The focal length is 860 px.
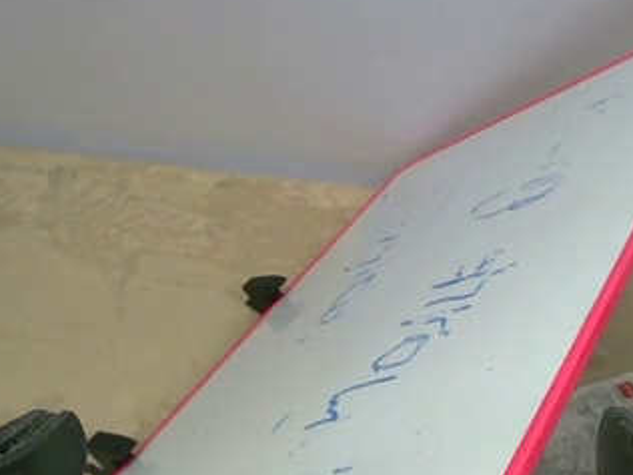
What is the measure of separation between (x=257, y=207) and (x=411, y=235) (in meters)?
0.194

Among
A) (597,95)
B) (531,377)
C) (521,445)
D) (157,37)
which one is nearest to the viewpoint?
(521,445)

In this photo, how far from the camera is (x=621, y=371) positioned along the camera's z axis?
0.581 m

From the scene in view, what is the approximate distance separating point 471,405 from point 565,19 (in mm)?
382

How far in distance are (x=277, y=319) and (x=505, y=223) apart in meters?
0.186

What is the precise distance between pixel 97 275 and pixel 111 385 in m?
0.095

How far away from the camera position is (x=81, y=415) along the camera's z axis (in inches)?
20.89

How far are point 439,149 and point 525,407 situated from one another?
1.400 ft

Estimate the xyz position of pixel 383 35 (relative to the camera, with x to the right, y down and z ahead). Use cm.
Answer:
(4.7, -13.9, 59.9)

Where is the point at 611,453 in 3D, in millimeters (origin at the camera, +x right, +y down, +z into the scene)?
(48, 35, 134)

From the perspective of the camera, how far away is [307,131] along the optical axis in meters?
0.665

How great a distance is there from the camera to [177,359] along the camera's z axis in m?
0.564

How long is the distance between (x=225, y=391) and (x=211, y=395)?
1.4 cm

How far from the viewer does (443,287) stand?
0.390 m

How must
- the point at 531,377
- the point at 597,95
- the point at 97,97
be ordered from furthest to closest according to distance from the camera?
the point at 97,97
the point at 597,95
the point at 531,377

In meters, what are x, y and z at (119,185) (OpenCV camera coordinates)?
(-0.149, -0.039, 0.674)

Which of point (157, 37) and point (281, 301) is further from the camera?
point (157, 37)

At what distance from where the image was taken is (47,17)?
0.618m

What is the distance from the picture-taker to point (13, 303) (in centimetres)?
58.7

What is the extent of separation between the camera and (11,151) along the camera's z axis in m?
0.691

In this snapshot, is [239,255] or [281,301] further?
[239,255]

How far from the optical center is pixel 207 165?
697 millimetres

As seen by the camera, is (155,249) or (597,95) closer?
(597,95)
